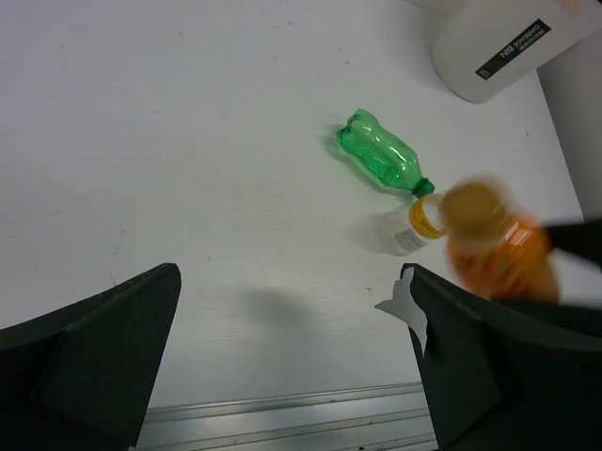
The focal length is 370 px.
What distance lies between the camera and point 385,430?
1.368 ft

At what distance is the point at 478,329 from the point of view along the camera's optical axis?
3.28 inches

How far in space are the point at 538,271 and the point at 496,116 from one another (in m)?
0.547

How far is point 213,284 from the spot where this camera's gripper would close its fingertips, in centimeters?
26.1

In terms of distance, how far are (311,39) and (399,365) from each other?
487mm

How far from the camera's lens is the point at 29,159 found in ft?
1.169

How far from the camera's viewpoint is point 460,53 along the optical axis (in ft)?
2.074

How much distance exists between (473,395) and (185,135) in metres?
0.416

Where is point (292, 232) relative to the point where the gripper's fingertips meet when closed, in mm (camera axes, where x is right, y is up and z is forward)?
(-8, 14, 298)

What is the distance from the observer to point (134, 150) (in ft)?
1.316

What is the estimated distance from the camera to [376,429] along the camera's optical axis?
1.356 feet

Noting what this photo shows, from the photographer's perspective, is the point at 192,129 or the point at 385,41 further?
the point at 385,41

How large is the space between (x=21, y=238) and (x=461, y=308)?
385 mm

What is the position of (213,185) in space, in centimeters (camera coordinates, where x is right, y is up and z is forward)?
(-10.4, 5.2, 42.6)

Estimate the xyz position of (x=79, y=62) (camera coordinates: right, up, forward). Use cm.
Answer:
(-25.1, 18.9, 40.7)

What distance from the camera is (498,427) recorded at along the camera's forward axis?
77mm

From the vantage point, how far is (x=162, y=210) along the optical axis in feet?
1.289

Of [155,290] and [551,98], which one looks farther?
[551,98]

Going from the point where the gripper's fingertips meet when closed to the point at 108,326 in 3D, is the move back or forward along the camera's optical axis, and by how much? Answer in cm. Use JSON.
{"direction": "back", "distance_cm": 5.1}

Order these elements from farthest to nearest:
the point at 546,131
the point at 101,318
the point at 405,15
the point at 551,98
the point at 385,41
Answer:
1. the point at 551,98
2. the point at 546,131
3. the point at 405,15
4. the point at 385,41
5. the point at 101,318

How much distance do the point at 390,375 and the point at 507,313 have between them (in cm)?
38.7

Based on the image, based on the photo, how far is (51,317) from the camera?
9.2 centimetres

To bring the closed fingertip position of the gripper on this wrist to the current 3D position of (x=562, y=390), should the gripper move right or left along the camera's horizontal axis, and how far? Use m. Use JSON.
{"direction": "right", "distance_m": 0.046}

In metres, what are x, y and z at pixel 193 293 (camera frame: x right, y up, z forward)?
(-0.114, -0.065, 0.380)

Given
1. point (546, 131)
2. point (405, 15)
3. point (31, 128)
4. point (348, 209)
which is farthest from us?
point (546, 131)

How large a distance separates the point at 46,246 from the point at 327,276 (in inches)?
11.57

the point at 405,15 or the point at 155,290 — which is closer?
the point at 155,290
